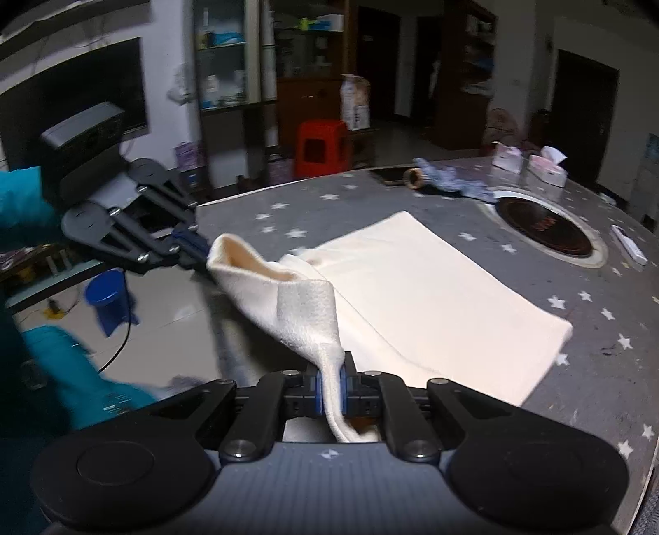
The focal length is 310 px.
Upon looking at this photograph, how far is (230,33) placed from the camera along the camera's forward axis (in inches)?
47.96

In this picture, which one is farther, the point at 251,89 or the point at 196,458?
the point at 251,89

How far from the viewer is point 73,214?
0.570 feet

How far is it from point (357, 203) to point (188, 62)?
1.663 meters

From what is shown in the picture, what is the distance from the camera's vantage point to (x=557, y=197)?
0.628 meters

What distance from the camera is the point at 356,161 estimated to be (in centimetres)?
246.9

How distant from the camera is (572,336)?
0.883ft

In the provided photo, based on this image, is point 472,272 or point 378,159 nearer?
point 472,272

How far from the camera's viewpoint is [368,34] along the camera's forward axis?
359.9 cm

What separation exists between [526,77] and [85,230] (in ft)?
15.194

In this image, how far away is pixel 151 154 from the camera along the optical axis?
1.636 meters

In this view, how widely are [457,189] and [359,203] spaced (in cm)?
20.6

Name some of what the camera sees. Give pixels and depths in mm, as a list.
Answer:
- hob (544, 229): 481 mm

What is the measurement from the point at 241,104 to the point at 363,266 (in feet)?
5.546

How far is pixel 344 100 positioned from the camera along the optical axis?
81.07 inches

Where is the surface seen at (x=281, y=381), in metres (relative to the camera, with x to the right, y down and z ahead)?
(-0.016, 0.031, 0.094)

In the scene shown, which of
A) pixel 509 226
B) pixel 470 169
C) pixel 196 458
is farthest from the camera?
pixel 470 169

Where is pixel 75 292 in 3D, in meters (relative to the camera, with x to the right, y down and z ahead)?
(-1.392, 0.039, 1.240)
